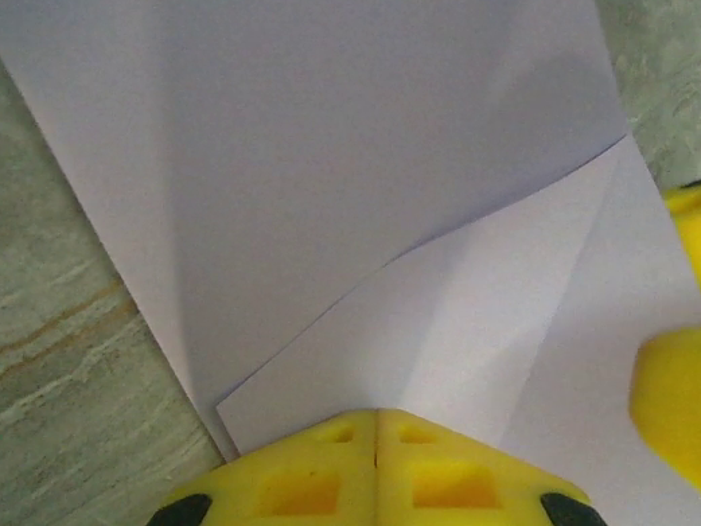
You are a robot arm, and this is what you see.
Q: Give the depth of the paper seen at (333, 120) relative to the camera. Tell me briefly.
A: About 7.7 centimetres from the camera.
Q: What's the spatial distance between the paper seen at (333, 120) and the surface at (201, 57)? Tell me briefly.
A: approx 2.1 centimetres
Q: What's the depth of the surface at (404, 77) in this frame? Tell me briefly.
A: 8.3 centimetres or so.
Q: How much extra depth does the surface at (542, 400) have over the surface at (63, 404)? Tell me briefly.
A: Close to 6.0 centimetres.
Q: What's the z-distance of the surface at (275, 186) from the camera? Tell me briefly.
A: Maybe 7.4 centimetres.
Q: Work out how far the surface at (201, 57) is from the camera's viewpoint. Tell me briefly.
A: Looks like 6.4 centimetres.
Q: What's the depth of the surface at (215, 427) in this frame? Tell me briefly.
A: Roughly 7.6 centimetres.
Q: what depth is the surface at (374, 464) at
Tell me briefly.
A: Depth: 7.2 centimetres.
